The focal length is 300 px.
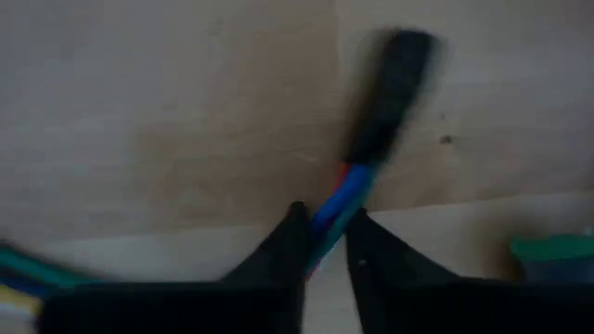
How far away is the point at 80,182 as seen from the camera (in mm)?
95

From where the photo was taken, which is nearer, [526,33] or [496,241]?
[526,33]

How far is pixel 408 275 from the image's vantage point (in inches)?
2.38

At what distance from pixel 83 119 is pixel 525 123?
141mm

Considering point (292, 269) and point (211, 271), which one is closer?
point (292, 269)

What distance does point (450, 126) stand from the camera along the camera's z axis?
9.9 centimetres

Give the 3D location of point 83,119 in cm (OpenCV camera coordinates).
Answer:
(-6.4, -1.5, 8.9)

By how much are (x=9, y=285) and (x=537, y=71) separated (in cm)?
18.8

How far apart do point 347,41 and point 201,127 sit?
0.166 ft

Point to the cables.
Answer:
(336,200)

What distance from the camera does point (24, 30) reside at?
80 mm

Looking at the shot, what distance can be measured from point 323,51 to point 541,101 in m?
0.07

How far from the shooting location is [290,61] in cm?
8.8

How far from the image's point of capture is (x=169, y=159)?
9.5cm

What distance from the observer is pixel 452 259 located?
11.7 cm

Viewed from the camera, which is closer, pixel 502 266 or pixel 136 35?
pixel 136 35

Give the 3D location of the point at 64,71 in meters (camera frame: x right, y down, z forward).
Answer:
(-0.066, -0.027, 0.084)

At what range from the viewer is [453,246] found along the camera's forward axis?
0.378 ft
